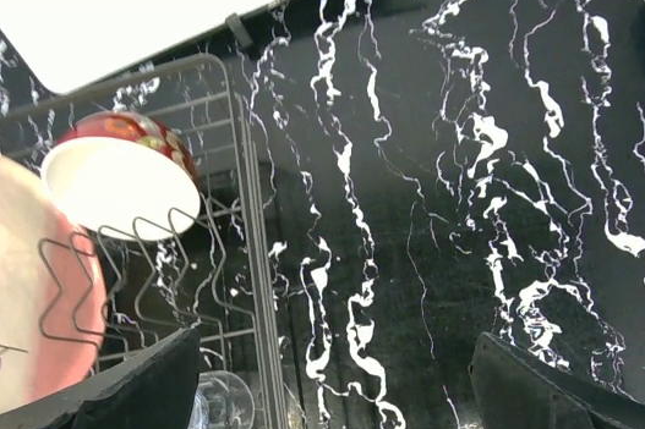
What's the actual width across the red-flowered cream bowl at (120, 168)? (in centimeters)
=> 11.3 cm, roughly.
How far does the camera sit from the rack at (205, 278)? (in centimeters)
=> Estimated at 43.8 cm.
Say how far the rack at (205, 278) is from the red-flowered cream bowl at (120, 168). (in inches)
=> Estimated: 4.9 in.
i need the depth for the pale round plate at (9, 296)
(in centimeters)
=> Maybe 36.2 cm.
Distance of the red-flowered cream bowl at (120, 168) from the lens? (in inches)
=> It's about 13.9 in away.
